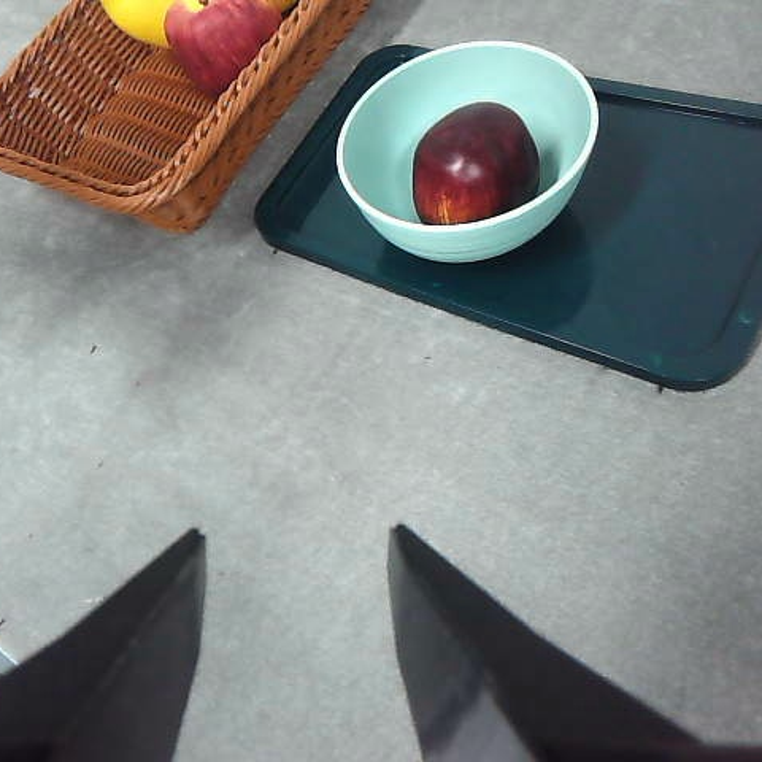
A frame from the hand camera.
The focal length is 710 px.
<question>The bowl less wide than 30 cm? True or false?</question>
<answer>true</answer>
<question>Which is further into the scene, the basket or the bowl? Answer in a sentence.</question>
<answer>Given the basket and the bowl, the farther one from the lens is the basket.</answer>
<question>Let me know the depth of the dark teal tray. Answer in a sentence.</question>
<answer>The range from the camera to the dark teal tray is 33.5 cm.</answer>
